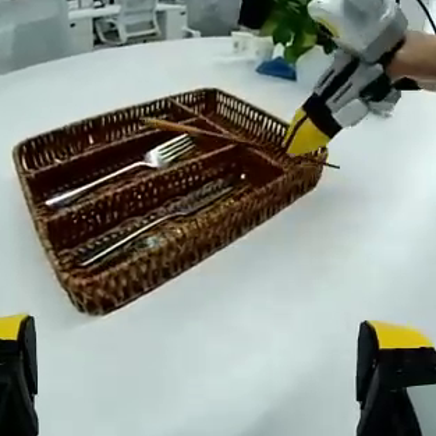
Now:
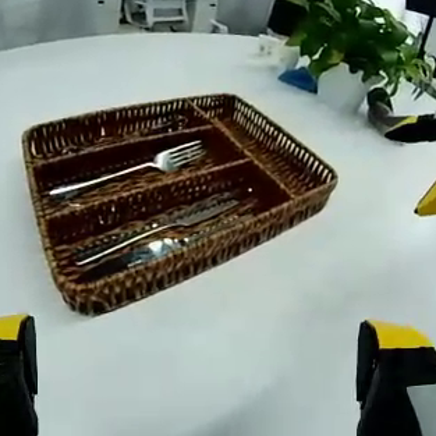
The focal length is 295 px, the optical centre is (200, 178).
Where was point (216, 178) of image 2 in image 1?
[208, 166]
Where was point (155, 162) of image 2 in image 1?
[145, 160]
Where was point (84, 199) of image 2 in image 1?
[80, 202]
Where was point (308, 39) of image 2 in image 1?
[279, 28]
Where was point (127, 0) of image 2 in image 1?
[98, 20]
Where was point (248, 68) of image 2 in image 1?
[225, 65]
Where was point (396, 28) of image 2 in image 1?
hidden
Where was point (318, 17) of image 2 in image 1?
[286, 4]
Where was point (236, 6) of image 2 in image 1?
[206, 12]
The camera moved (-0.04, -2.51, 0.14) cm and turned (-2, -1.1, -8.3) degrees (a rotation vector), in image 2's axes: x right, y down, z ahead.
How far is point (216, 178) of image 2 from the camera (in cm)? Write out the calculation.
Match in image 1: (208, 166)
Lens distortion: small
Without the rotation = (208, 166) rotated by (2, 1.1, 8.3) degrees = (216, 157)
Parallax in y = 157 - 178 = -21 px
Pixels from centre = 157 - 178 = -21 px
Depth = (focal length * move down - pixels from centre * move ahead) / parallax = (295 * (-2.51) - (-21) * 0.14) / (-21) = (-740.45 - (-2.94)) / (-21) = -737.51 / (-21) = 35.1 cm
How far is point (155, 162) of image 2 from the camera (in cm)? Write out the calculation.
Match in image 1: (145, 160)
Lens distortion: small
Without the rotation = (145, 160) rotated by (2, 1.1, 8.3) degrees = (155, 142)
Parallax in y = 142 - 162 = -20 px
Pixels from centre = 142 - 178 = -36 px
Depth = (focal length * move down - pixels from centre * move ahead) / parallax = (295 * (-2.51) - (-36) * 0.14) / (-20) = (-740.45 - (-5.04)) / (-20) = -735.41 / (-20) = 36.8 cm
